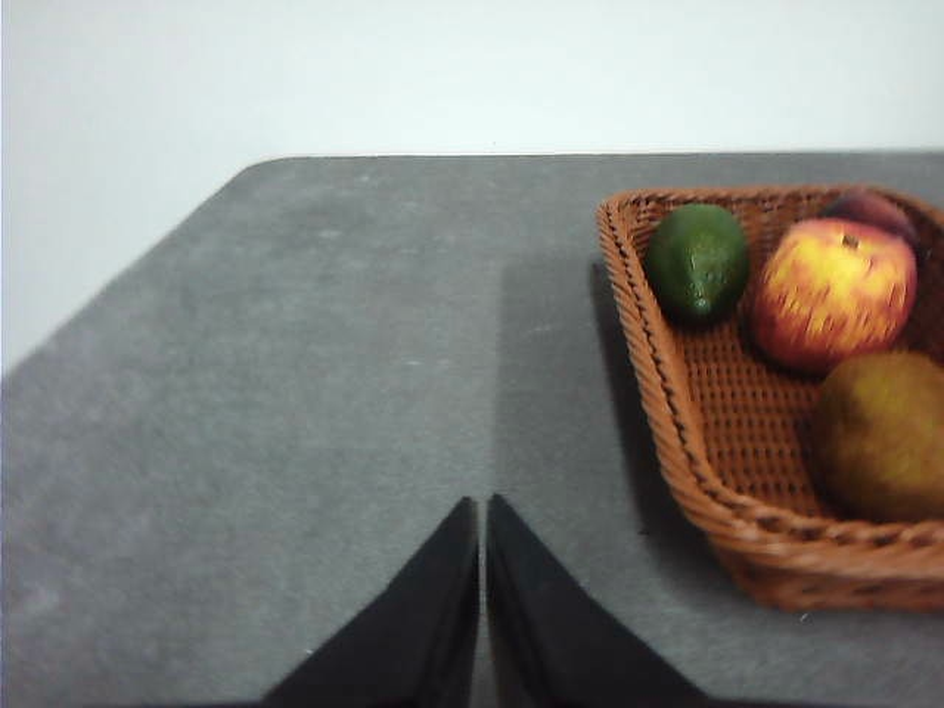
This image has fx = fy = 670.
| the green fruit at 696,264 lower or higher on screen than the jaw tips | Higher |
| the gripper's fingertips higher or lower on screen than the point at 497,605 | Higher |
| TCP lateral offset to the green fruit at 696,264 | Right by 4.4 inches |
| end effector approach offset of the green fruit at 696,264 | 9.5 inches |
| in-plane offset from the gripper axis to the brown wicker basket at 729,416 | Right by 4.5 inches, down by 2.6 inches |
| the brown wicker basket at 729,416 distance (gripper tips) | 8.8 inches |
